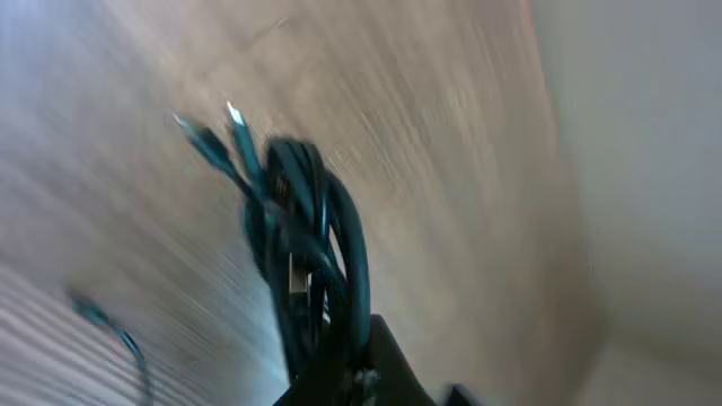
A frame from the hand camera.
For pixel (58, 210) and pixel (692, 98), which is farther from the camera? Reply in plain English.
Pixel (692, 98) sits farther back.
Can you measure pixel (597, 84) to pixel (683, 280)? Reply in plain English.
Around 0.375m.
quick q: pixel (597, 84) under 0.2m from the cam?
nope
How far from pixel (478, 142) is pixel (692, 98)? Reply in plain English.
Around 0.233m.
